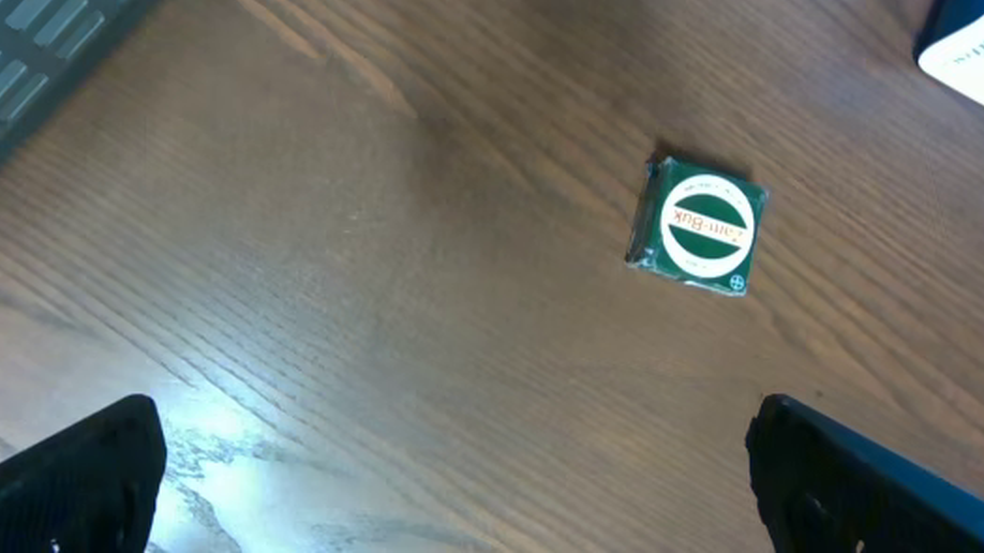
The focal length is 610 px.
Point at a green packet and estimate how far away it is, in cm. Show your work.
Pixel: (698, 216)
Edge pixels: (683, 281), (711, 170)
Size in the image = sqrt((711 - 683)^2 + (281 - 170)^2) = 114 px
Real size ≈ 6.3 cm
Distance = focal length * real size / size in the image = 610 * 6.3 / 114 = 33.7 cm
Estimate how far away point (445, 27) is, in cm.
34.8
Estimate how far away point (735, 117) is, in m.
0.369
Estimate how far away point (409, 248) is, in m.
0.334
